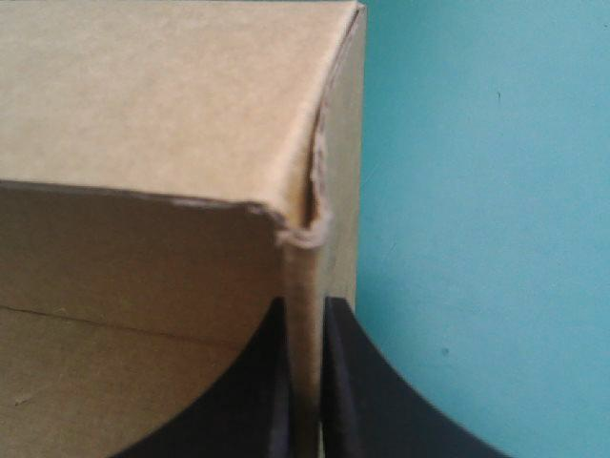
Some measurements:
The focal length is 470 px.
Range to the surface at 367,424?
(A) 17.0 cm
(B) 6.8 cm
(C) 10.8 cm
B
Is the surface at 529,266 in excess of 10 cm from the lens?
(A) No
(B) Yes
B
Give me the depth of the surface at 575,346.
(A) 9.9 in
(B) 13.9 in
A
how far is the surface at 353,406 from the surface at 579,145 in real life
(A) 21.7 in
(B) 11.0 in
B
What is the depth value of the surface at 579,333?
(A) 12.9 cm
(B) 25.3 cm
B
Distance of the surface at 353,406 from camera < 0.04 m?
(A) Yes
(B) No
B
